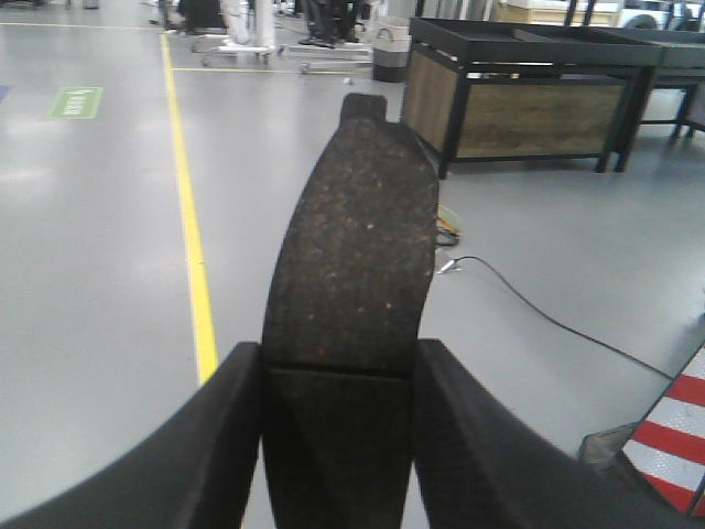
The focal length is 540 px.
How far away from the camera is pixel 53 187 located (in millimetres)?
2456

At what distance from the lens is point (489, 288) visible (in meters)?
2.04

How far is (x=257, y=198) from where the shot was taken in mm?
2511

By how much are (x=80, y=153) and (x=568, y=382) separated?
8.265 ft

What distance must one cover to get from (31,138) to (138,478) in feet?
11.11

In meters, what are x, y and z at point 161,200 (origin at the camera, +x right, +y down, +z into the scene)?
(-0.800, -0.187, 2.434)

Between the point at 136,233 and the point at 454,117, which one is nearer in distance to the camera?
the point at 136,233

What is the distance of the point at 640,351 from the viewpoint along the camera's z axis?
1778mm

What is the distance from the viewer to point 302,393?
11.5cm

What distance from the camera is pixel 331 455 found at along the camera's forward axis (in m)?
0.12

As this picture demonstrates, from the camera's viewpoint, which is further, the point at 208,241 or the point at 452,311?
the point at 208,241

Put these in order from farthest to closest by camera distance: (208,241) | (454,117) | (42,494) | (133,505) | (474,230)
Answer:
(454,117) → (474,230) → (208,241) → (42,494) → (133,505)

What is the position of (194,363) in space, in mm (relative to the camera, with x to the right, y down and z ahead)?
(-414, 347, 1547)

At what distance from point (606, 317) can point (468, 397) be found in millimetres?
2066

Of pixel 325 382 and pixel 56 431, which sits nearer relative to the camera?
pixel 325 382

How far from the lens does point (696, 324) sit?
1.93m

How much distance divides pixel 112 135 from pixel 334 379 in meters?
3.31

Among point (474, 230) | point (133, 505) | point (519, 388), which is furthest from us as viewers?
point (474, 230)

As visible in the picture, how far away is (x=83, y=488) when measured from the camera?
0.07 meters

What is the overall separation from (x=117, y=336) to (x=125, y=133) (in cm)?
184.0

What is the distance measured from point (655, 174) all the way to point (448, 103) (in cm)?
140.4

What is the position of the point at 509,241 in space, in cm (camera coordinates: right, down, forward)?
(74.3, 0.1, 236.9)

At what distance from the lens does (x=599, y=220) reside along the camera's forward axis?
263.0 cm
